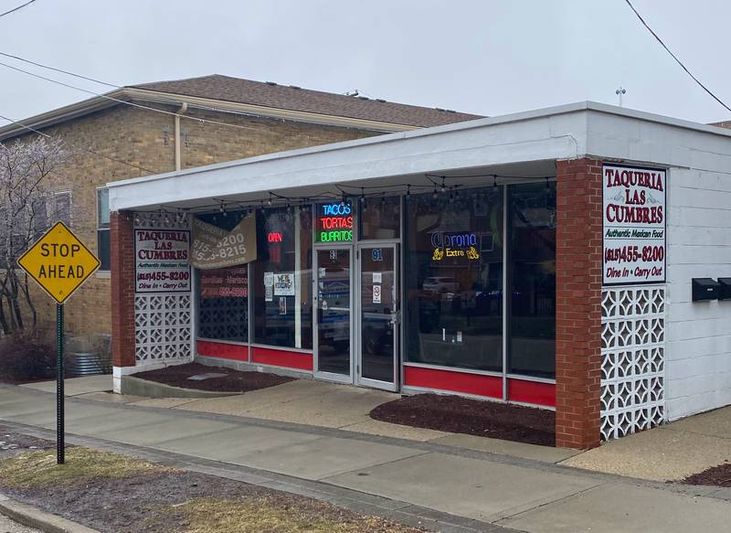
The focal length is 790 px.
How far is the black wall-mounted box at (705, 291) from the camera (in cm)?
932.0
